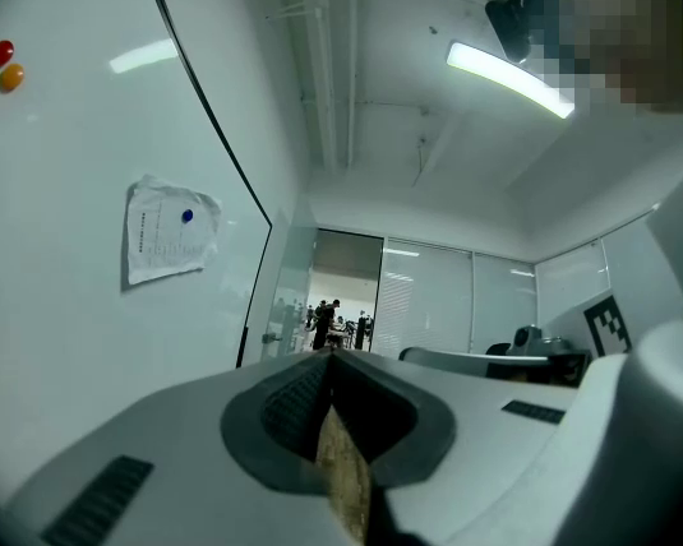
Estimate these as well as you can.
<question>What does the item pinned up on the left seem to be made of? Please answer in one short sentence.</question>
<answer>It seems to be made of wrinkled white paper.</answer>
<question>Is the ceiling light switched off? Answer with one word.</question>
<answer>No</answer>
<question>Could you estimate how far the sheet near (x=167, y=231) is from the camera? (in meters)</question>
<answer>The z-distance from the camera to the sheet near (x=167, y=231) is 0.33 m.</answer>
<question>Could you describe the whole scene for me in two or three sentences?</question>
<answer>This is a wide, distorted view of a pale indoor room, with a glossy white board on the left and a bright ceiling light overhead. An open doorway at the back shows people in another space, beside glass panels. A gripper with dark jaws fills the lower part of the view, and a black-and-white square marker stands on the right.</answer>
